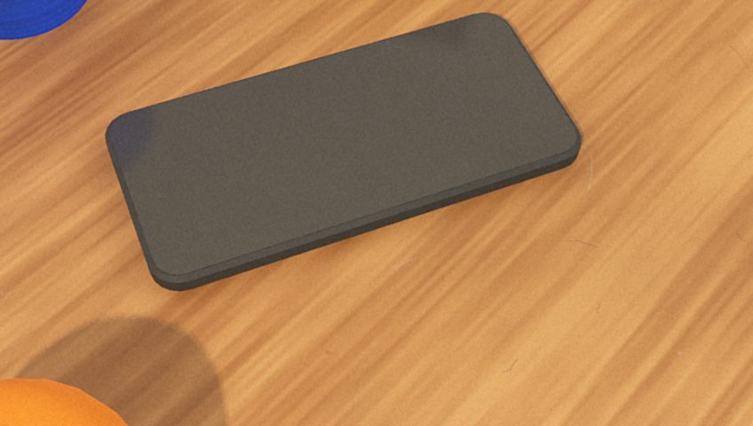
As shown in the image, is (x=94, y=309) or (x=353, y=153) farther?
(x=353, y=153)

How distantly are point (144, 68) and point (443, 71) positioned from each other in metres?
0.11

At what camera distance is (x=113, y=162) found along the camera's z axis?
373 mm

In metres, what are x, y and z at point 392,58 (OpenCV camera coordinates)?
(0.006, -0.055, 0.400)

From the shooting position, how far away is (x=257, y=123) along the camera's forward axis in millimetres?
382

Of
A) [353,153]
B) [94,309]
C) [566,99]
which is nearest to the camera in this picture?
[94,309]

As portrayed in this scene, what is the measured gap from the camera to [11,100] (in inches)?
15.60

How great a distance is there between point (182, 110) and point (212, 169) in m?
0.03

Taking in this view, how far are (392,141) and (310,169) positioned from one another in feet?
0.10

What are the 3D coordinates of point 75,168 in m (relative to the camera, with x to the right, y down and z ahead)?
(-0.102, -0.015, 0.380)

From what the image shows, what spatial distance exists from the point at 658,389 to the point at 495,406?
4.9 centimetres

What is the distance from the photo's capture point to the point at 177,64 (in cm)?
40.7

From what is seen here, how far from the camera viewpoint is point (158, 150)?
37.4 cm

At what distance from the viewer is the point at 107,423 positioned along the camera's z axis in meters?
0.27

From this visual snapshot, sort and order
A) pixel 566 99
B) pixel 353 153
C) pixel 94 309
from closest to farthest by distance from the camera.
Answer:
1. pixel 94 309
2. pixel 353 153
3. pixel 566 99

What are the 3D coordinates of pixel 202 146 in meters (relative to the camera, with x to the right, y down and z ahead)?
(-0.058, -0.022, 0.375)

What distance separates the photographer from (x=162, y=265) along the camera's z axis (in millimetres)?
348

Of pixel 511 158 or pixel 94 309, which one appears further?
pixel 511 158

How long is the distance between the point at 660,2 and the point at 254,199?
18.0 cm

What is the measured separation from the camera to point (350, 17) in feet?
1.39

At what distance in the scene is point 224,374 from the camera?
336 mm

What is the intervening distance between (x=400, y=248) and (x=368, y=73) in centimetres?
7.0
